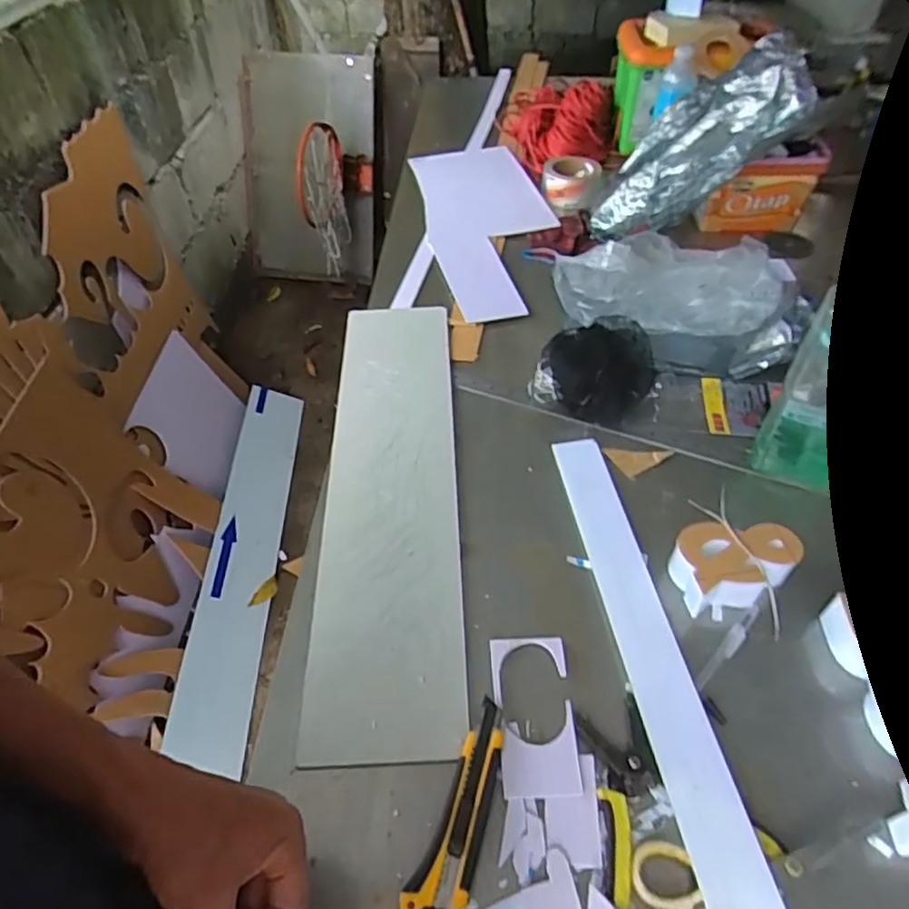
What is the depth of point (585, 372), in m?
0.752
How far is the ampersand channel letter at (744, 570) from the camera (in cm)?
59.0
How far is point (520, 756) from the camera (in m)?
0.514
